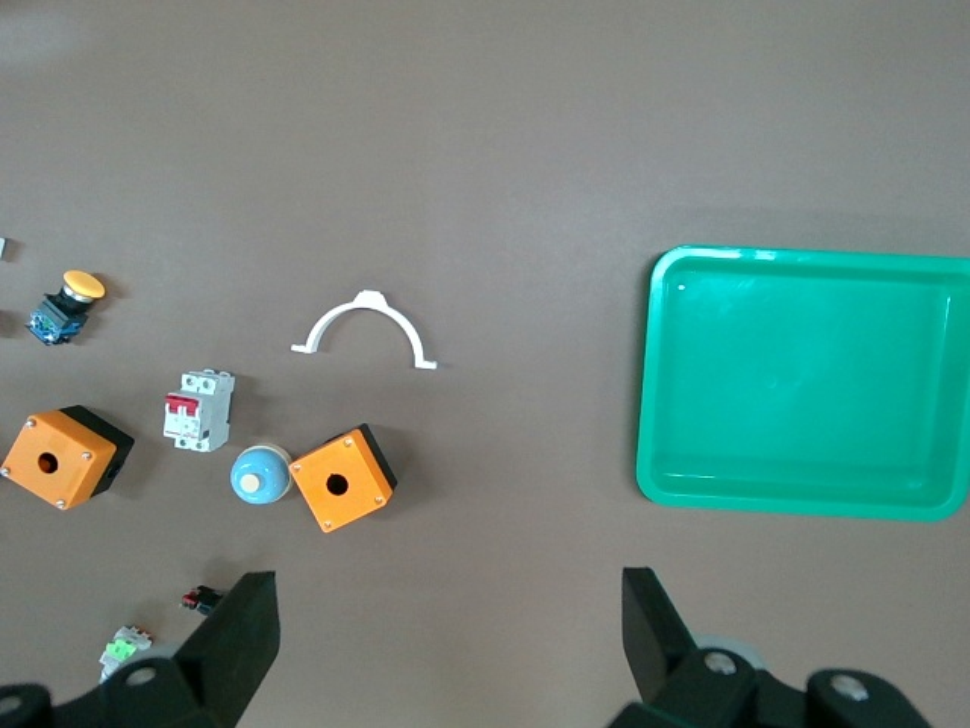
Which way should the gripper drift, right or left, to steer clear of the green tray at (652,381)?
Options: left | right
left
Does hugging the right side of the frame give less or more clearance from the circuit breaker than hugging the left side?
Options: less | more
more
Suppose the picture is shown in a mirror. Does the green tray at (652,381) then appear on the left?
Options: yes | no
yes
